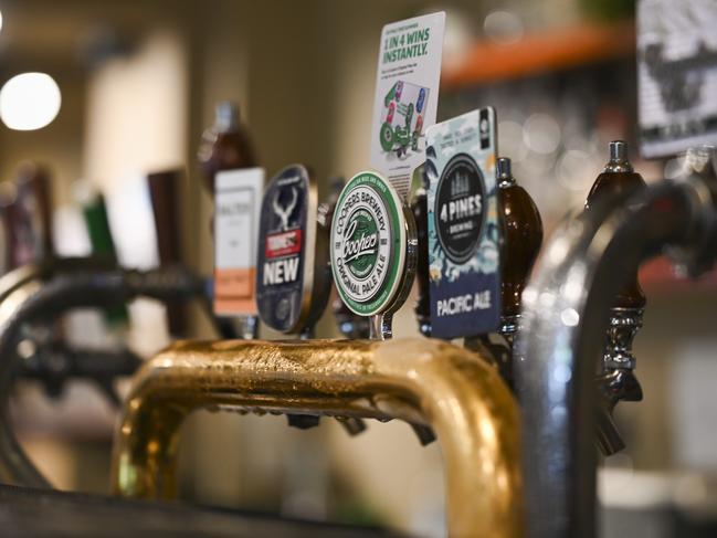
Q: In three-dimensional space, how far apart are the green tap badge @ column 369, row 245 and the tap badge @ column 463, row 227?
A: about 0.091m
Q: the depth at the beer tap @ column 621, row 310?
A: about 1.019m
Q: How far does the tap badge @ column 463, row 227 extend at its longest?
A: about 0.135m
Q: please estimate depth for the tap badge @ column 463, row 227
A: about 0.993m
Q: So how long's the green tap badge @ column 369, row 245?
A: about 0.094m
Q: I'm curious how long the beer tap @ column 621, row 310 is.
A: about 0.196m
